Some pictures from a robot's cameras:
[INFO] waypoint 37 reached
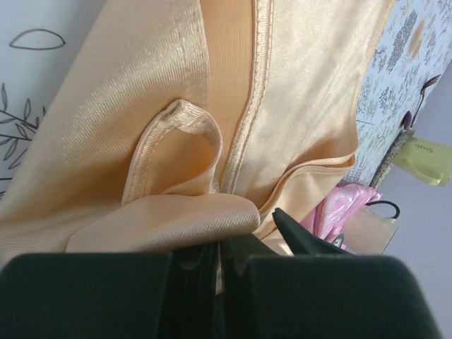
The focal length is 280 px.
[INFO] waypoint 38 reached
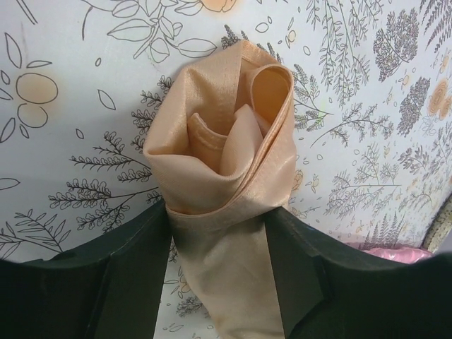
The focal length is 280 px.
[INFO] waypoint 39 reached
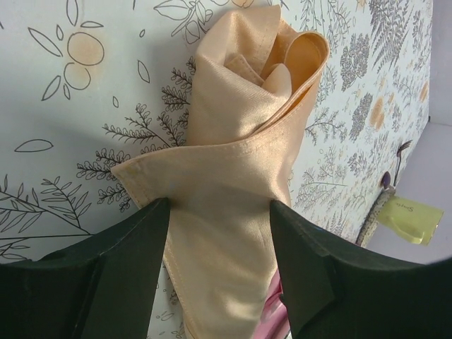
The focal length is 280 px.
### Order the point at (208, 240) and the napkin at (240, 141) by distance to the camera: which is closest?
the napkin at (240, 141)

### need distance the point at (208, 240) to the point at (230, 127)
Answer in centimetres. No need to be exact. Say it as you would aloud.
seven centimetres

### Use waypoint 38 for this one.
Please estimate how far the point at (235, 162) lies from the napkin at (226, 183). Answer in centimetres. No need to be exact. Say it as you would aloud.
one centimetre

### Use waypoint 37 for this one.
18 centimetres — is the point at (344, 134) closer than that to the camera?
nope

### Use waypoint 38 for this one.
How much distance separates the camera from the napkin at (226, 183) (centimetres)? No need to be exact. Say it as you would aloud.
eleven centimetres

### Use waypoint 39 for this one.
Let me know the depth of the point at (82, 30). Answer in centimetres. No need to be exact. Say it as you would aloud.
ten centimetres

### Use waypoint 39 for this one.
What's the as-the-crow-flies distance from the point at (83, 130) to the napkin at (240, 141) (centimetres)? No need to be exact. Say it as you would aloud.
six centimetres

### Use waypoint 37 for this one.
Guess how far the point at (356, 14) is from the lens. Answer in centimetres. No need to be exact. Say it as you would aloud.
eighteen centimetres

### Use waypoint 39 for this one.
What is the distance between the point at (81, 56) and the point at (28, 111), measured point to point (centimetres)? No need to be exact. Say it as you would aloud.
three centimetres

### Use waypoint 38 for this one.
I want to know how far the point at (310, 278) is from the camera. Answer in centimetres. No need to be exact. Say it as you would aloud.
seven centimetres

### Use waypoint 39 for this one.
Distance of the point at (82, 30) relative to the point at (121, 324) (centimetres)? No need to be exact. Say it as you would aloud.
ten centimetres

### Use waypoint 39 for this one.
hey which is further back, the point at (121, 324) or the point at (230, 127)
the point at (230, 127)

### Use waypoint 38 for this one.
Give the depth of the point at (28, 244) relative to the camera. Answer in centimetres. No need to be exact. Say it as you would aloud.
twelve centimetres

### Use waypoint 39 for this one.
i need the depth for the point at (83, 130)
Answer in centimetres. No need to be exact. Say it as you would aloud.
eleven centimetres

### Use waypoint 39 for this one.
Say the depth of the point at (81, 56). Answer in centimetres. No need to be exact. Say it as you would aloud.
ten centimetres

